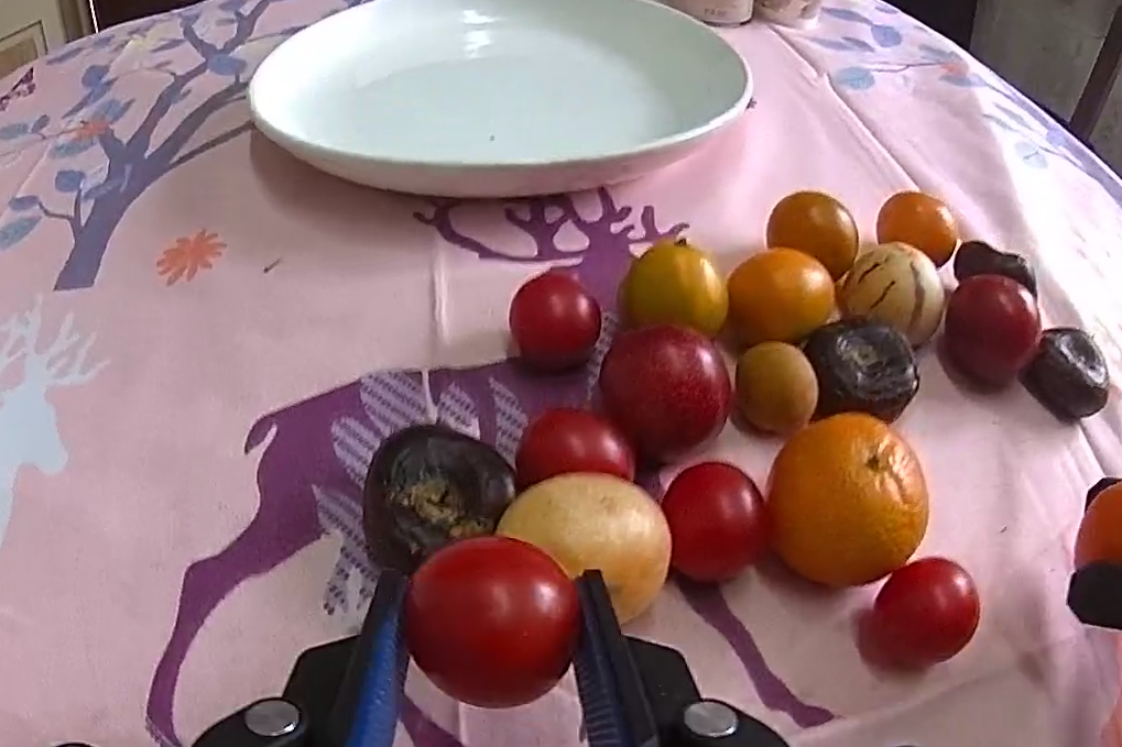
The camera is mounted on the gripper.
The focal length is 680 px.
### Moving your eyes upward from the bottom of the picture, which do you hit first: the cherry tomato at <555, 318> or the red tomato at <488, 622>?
the red tomato

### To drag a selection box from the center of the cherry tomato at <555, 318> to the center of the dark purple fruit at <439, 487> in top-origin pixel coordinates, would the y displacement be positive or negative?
positive

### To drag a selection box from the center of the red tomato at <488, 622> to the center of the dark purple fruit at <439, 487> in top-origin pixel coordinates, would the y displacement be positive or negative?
negative

